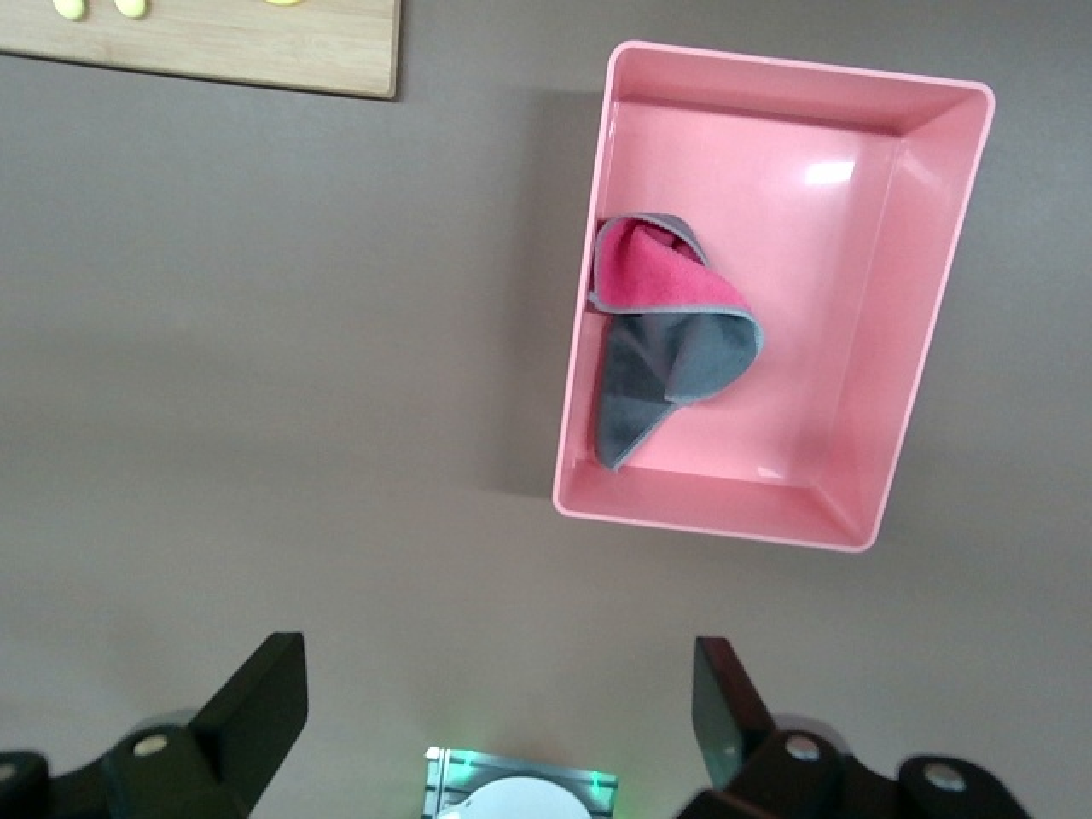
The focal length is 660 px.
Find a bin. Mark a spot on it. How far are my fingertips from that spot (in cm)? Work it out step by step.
Where the fingertips would meet: at (506, 652), depth ≈ 16.4 cm
Bin: at (855, 342), depth ≈ 54.2 cm
Ahead = object depth − fingertip depth = 54.2 − 16.4 = 37.8 cm
Right of the fingertips ≈ 26.3 cm
Down from the fingertips ≈ -11.8 cm
Total distance = √(ahead² + right² + down²) = √(37.8² + 26.3² + (-11.8)²) = 47.5 cm
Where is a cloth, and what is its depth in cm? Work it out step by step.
Pixel: (669, 325)
Opposite edges: (604, 341), (762, 337)
Apparent size = √((762 − 604)² + (341 − 337)²) = 158 px
Physical size ≈ 12.7 cm
Depth = focal length × physical size / apparent size = 660 × 12.7 / 158 = 53.1 cm
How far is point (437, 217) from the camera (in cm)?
53.4
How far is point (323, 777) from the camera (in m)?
0.687
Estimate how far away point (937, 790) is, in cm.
9.3
